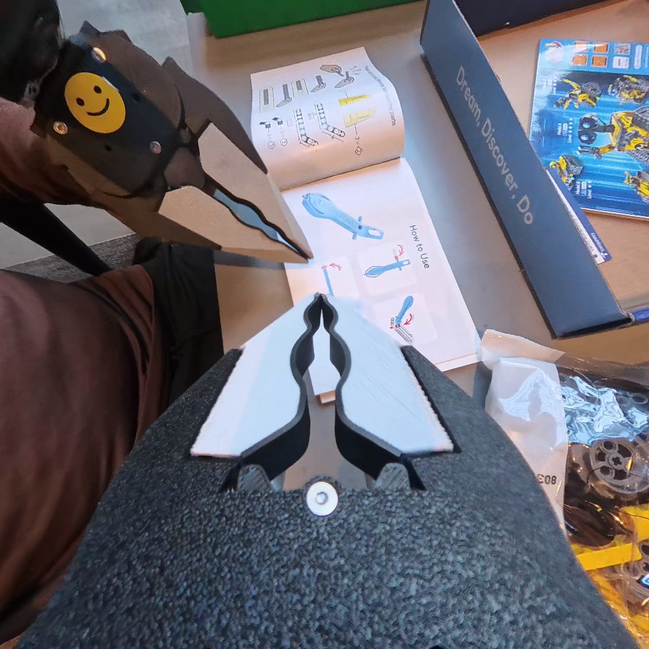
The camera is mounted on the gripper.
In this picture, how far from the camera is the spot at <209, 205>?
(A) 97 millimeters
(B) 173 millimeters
(B)
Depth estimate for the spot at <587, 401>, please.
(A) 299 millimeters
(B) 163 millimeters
(B)
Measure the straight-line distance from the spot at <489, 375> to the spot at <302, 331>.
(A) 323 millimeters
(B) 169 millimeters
(B)
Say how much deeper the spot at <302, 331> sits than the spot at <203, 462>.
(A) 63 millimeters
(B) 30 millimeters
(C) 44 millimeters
(C)
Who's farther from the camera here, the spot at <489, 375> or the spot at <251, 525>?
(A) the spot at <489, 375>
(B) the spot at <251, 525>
(A)
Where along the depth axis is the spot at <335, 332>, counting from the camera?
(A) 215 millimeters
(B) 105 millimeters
(B)
